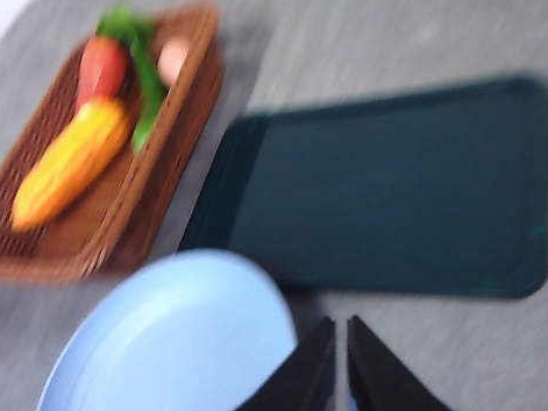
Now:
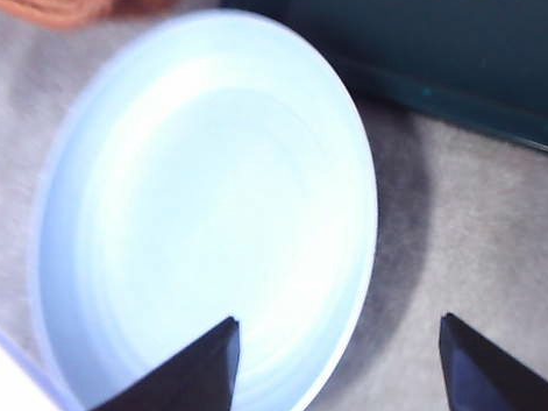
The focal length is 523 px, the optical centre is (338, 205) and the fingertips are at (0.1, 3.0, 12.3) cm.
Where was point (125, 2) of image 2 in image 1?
[111, 262]
